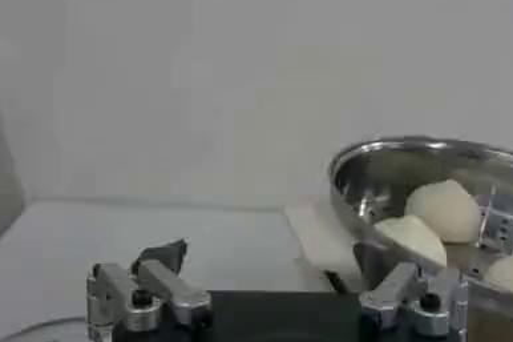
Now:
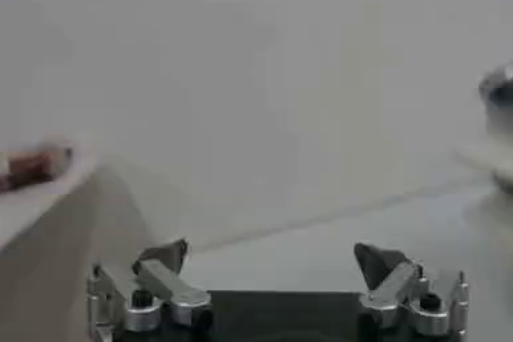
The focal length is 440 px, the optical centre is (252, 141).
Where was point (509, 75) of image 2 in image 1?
[364, 151]
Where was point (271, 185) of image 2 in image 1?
[146, 161]
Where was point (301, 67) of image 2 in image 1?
[207, 61]
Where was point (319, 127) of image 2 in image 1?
[207, 122]
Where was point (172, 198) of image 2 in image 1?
[42, 143]
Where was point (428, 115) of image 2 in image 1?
[308, 143]
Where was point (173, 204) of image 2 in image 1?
[42, 149]
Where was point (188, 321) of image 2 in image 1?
on the gripper
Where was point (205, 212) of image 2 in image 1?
[73, 166]
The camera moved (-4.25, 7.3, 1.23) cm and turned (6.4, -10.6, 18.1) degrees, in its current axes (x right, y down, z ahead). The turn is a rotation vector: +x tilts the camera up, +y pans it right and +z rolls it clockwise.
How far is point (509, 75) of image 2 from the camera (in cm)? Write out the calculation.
Same point in image 1: (364, 151)
Lens distortion: small
Corrected for the turn = (364, 151) rotated by (-6.4, 10.6, -18.1) degrees = (461, 151)
Parallax in y = 151 − 75 = 76 px
Pixels from centre = 151 − 141 = 10 px
Depth = (focal length × move down − pixels from centre × move ahead) / parallax = (440 × 7.3 − 10 × 1.23) / 76 = (3212 − 12.3) / 76 = 3199.7 / 76 = 42.1 cm
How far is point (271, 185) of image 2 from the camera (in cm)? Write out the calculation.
Same point in image 1: (146, 161)
Lens distortion: small
Corrected for the turn = (146, 161) rotated by (-6.4, 10.6, -18.1) degrees = (246, 228)
Parallax in y = 228 − 185 = 43 px
Pixels from centre = 228 − 141 = 87 px
Depth = (focal length × move down − pixels from centre × move ahead) / parallax = (440 × 7.3 − 87 × 1.23) / 43 = (3212 − 107.01) / 43 = 3104.99 / 43 = 72.2 cm
